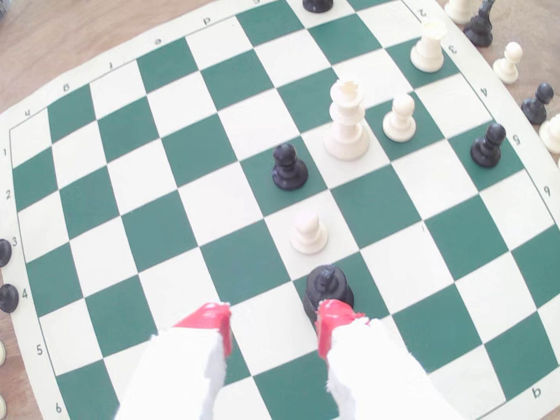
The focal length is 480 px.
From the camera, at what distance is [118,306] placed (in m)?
0.230

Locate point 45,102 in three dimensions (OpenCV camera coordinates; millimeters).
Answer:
(-157, -74, 280)

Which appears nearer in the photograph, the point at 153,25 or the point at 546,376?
the point at 546,376

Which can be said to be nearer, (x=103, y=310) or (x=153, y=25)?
(x=103, y=310)

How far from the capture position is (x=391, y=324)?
21.6 centimetres

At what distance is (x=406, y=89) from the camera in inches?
10.08

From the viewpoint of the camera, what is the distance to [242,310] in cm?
22.5

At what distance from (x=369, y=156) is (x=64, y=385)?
0.672 feet

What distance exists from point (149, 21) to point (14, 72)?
0.115 m

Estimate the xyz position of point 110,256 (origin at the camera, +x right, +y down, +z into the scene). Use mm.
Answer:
(-90, 24, 240)

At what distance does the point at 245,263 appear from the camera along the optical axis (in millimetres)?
232

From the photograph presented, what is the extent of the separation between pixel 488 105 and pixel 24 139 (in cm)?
29.0

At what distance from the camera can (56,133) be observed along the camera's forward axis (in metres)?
0.270

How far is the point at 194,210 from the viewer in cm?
24.4

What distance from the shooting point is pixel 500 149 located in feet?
0.782

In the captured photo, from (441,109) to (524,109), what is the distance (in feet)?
0.178

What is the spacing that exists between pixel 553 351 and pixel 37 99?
0.352 meters

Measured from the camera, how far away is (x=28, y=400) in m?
0.218

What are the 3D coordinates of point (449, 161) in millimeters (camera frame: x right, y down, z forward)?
(90, -26, 239)

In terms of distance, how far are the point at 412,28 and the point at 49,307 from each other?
0.892 feet
